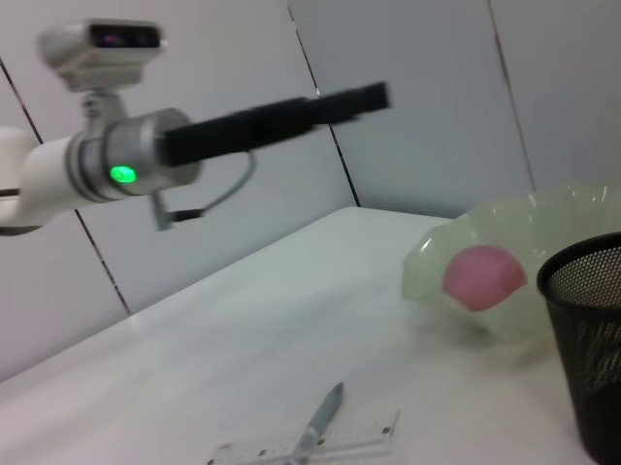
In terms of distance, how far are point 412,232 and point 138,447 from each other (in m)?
0.413

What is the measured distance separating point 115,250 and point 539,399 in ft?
2.003

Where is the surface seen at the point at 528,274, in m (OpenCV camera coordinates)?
(0.192, 0.037, 0.538)

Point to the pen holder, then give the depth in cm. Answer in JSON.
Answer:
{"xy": [592, 328], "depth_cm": 27.6}

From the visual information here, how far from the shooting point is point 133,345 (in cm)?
72.0

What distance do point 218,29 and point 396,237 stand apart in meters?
0.388

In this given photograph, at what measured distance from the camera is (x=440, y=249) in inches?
21.92

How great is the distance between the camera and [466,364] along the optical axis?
446mm

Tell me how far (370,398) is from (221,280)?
434 mm

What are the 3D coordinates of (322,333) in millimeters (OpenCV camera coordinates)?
(5, 98, 576)

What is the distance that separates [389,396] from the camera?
1.446 feet

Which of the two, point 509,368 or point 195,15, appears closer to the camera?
point 509,368

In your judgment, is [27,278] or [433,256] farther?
[27,278]

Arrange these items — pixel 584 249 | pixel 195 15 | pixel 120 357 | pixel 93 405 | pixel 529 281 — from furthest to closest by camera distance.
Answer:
pixel 195 15 > pixel 120 357 > pixel 93 405 > pixel 529 281 > pixel 584 249

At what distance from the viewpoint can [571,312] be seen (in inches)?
11.03

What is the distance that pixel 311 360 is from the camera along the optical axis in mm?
533

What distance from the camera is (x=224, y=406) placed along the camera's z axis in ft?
1.679

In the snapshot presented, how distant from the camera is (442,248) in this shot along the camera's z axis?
55.8 cm
